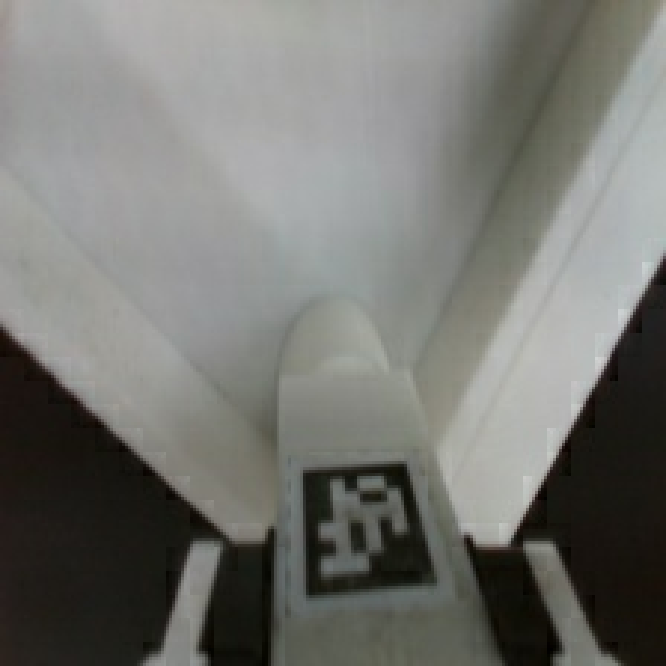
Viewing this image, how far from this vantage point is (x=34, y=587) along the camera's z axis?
14.8cm

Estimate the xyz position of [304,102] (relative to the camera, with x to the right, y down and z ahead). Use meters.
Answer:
(-0.009, -0.034, 0.125)

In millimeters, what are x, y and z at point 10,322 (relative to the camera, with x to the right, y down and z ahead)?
(-73, -1, 105)

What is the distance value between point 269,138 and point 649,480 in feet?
0.477

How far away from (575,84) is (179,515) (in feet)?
0.434

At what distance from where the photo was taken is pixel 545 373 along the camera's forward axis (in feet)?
0.388

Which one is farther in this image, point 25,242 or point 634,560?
point 634,560

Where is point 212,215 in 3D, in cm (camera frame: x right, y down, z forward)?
(-3.4, -1.7, 12.9)

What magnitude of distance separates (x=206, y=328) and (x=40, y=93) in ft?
0.172

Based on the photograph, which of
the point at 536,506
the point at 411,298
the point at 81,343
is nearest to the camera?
the point at 81,343

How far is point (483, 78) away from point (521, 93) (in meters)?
0.012

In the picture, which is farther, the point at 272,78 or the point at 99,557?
the point at 99,557

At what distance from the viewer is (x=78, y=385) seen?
10.9 centimetres

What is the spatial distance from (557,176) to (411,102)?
38 mm

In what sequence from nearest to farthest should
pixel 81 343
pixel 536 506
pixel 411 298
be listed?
1. pixel 81 343
2. pixel 411 298
3. pixel 536 506

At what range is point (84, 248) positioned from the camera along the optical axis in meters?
0.127

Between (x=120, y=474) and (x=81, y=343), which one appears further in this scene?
(x=120, y=474)

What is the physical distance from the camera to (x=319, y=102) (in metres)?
0.126

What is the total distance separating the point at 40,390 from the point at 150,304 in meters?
0.036

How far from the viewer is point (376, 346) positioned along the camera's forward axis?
0.433ft

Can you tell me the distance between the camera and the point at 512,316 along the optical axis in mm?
115

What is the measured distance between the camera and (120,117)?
12.1cm

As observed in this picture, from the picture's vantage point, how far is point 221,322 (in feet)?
0.443
